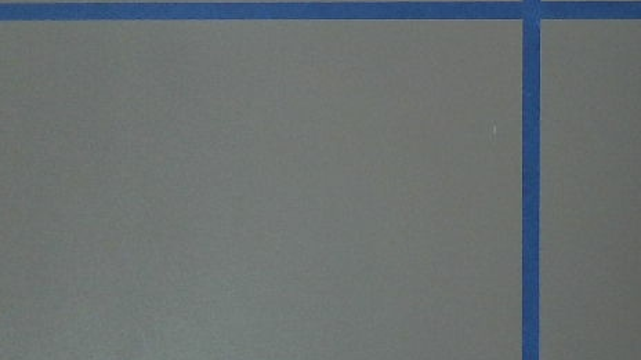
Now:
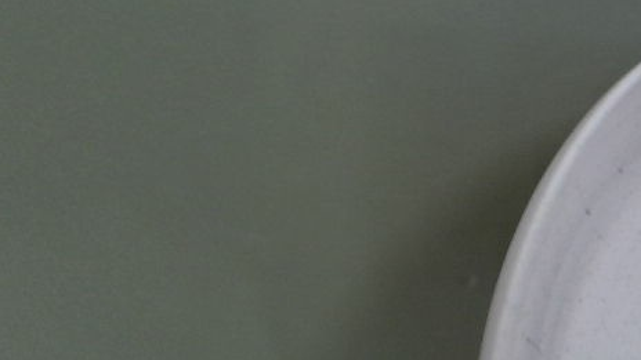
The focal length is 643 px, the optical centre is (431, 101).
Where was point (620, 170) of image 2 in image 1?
out of view
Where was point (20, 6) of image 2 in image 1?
out of view
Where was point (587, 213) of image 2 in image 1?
out of view
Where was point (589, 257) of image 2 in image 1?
out of view
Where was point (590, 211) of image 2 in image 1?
out of view
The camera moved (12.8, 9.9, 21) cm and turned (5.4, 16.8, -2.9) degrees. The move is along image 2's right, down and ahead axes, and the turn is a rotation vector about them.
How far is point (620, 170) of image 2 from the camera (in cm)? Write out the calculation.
Same point in image 1: out of view, so can't triangulate
Depth: about 18.6 cm
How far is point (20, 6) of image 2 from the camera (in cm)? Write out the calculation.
Same point in image 1: out of view, so can't triangulate
Depth: about 16.3 cm
